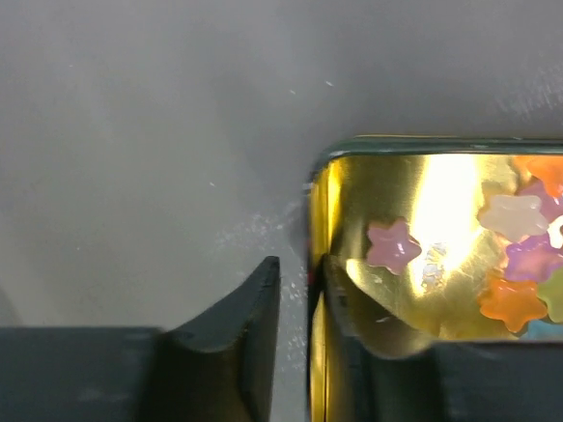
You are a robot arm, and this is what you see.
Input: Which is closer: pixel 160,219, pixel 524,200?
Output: pixel 524,200
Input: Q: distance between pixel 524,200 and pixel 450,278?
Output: 3.9cm
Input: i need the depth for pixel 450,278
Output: 14.3cm
